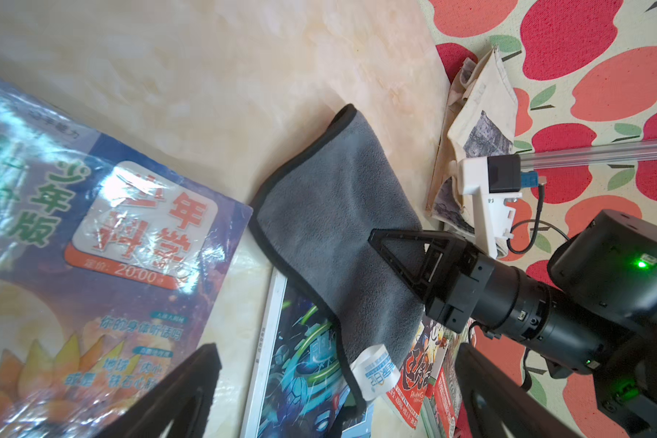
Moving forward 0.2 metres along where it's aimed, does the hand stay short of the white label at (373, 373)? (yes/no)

No

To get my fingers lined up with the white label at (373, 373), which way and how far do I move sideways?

0.034 metres right

